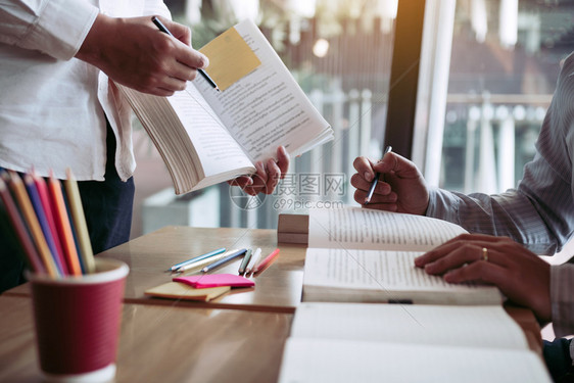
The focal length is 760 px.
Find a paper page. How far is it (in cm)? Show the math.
Position in the image: (410, 325)
Edges: (293, 321), (522, 331)
Apparent span = √((522 − 293)² + (331 − 321)²) = 229 px
Actual span ≈ 21.9 cm
Distance = focal length × actual span / apparent span = 760 × 21.9 / 229 = 72.7 cm
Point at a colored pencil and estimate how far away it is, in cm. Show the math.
Position in the image: (33, 224)
Edges: (10, 172), (54, 276)
Apparent span = √((54 − 10)² + (276 − 172)²) = 113 px
Actual span ≈ 9.0 cm
Distance = focal length × actual span / apparent span = 760 × 9.0 / 113 = 60.5 cm
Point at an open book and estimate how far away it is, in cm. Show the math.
Position in the image: (231, 114)
Edges: (155, 143), (298, 86)
Apparent span = √((298 − 155)² + (143 − 86)²) = 154 px
Actual span ≈ 22.4 cm
Distance = focal length × actual span / apparent span = 760 × 22.4 / 154 = 110.5 cm
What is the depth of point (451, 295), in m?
0.785
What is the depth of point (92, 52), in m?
0.954
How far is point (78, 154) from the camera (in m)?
1.043
